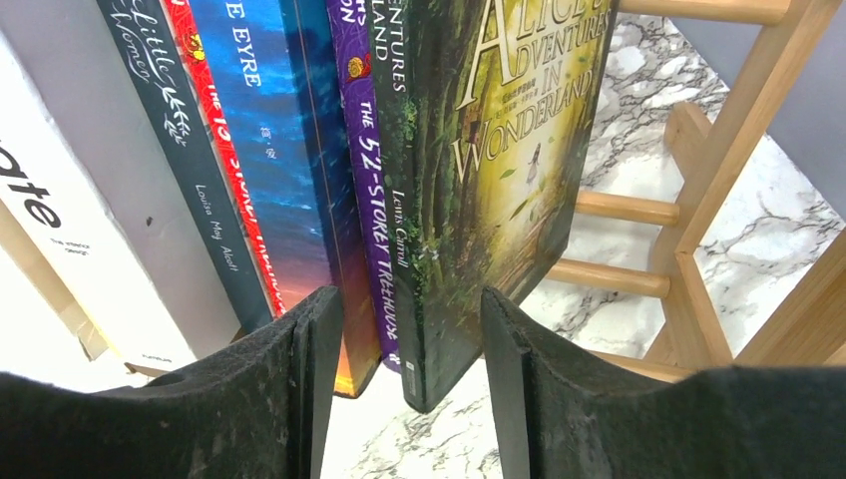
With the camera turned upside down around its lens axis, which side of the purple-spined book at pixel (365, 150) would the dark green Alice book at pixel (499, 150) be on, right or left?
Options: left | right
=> left
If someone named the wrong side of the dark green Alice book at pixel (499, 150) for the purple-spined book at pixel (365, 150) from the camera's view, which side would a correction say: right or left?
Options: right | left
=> left
